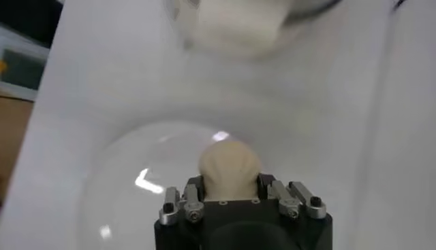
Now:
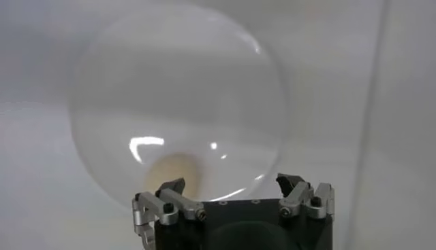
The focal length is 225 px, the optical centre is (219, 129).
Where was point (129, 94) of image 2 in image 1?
[131, 189]
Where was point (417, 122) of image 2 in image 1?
[401, 238]
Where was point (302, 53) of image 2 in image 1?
[292, 163]
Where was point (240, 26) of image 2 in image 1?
[238, 138]
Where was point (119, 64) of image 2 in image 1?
[127, 163]
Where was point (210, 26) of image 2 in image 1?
[211, 137]
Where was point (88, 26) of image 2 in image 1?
[107, 127]
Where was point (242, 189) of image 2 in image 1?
out of view
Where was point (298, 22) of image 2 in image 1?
[291, 136]
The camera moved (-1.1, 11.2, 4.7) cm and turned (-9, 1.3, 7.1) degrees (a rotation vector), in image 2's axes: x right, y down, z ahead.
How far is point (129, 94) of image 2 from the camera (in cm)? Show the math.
Match in image 1: (131, 189)
Lens distortion: small
With the camera's turn undone = (131, 189) rotated by (9, -1.3, -7.1) degrees = (134, 163)
Disparity in y = 163 - 94 = 69 px
Pixels from centre = 163 - 129 = 34 px
Depth = (focal length · move down - pixels from centre · move ahead) / disparity = (225 · 11.2 - 34 · 4.7) / 69 = (2520 - 159.8) / 69 = 2360.2 / 69 = 34.2 cm
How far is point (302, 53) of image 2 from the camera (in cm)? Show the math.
Match in image 1: (292, 163)
Lens distortion: small
With the camera's turn undone = (292, 163) rotated by (9, -1.3, -7.1) degrees = (287, 119)
Disparity in y = 119 - 53 = 66 px
Pixels from centre = 119 - 129 = -10 px
Depth = (focal length · move down - pixels from centre · move ahead) / disparity = (225 · 11.2 - (-10) · 4.7) / 66 = (2520 - (-47)) / 66 = 2567 / 66 = 38.9 cm
